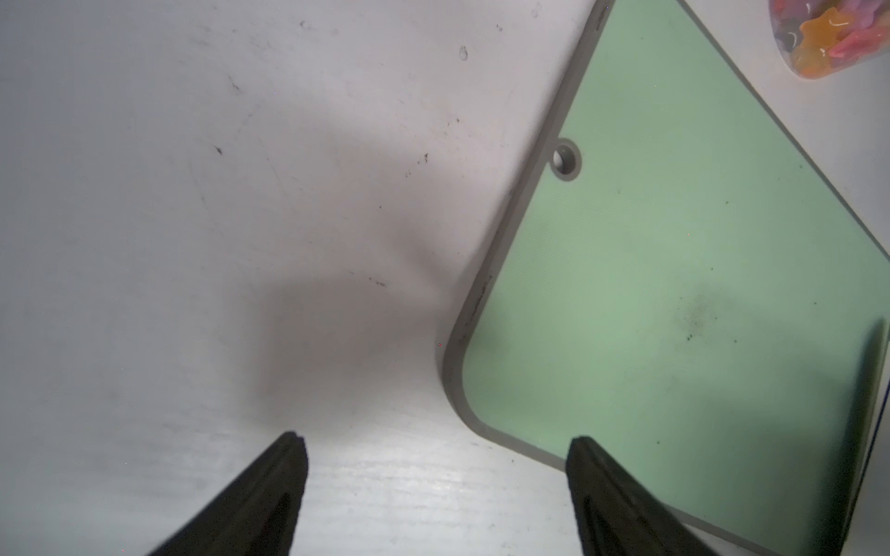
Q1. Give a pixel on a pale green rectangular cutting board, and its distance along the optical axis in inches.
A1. <674, 230>, 6.7 inches

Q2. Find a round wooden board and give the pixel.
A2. I can't answer that: there isn't a round wooden board in the photo.

